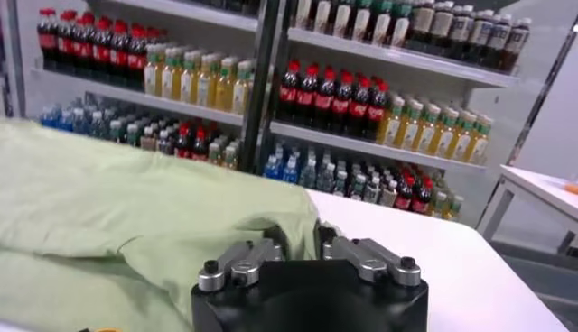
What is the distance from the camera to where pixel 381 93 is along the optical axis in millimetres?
1153

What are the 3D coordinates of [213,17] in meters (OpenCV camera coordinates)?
(-0.292, -0.557, 1.092)

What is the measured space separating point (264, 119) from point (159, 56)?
1.626ft

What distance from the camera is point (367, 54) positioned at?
3.611 ft

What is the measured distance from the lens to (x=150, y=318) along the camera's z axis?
0.227 m

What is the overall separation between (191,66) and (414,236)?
3.512 feet

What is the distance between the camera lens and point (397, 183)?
1264mm

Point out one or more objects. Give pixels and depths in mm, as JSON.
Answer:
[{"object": "shirt", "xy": [108, 207], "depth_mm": 342}]

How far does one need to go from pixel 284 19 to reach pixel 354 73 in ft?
1.550

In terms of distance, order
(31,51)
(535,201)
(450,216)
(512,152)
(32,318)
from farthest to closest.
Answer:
1. (31,51)
2. (450,216)
3. (512,152)
4. (535,201)
5. (32,318)

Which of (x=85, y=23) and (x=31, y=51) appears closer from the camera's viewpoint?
(x=85, y=23)

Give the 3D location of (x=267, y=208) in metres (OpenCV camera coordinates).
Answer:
(-0.034, 0.058, 0.414)

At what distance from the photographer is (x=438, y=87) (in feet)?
4.699

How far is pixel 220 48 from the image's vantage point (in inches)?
55.97

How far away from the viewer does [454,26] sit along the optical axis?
3.542ft

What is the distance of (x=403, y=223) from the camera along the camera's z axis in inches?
17.95

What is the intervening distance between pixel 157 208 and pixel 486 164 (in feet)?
4.096
